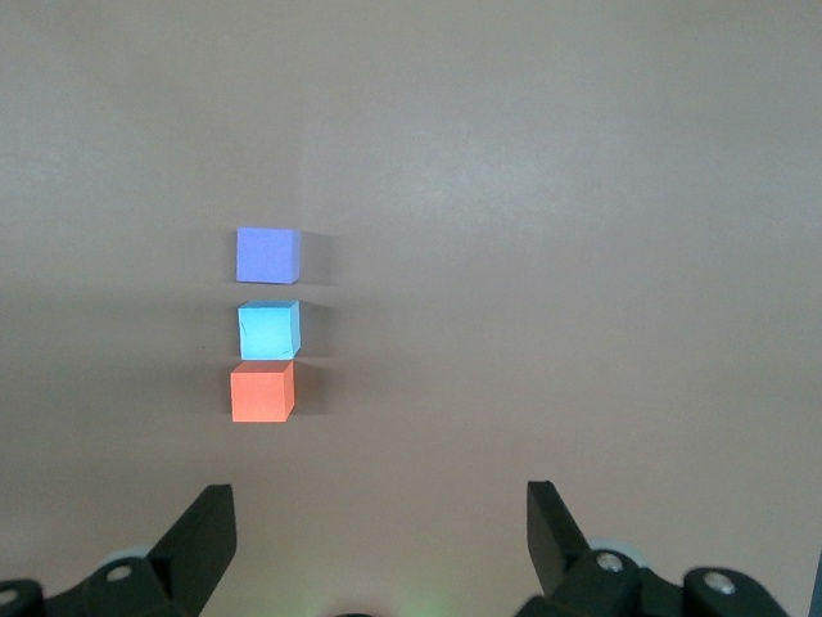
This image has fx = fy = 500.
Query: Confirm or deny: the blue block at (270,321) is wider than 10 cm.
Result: Nope
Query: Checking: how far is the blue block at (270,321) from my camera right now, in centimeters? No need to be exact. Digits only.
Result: 56
